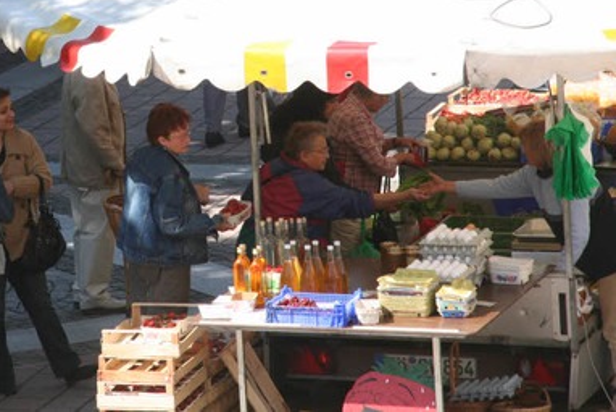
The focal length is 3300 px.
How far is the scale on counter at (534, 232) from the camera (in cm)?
1649.7
